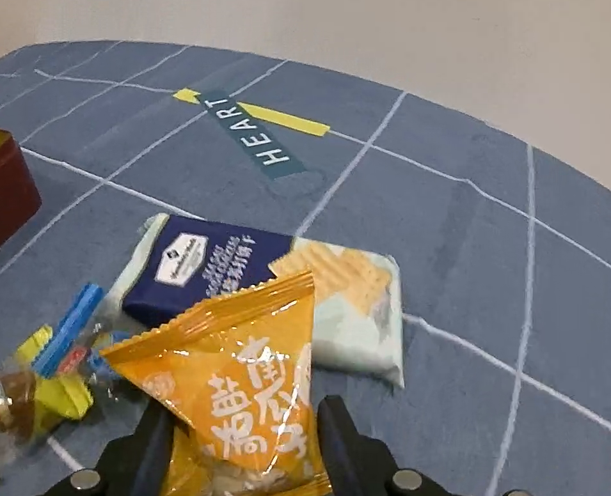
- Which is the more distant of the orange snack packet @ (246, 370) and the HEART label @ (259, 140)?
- I think the HEART label.
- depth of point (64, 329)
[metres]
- I'd say 0.120 m.
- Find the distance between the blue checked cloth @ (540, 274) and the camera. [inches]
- It's about 7.7 in away.
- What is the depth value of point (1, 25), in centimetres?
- 51.9 cm or so.
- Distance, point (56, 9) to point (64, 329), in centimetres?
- Roughly 61.2 cm in a straight line.
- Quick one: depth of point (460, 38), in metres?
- Close to 0.292 m.
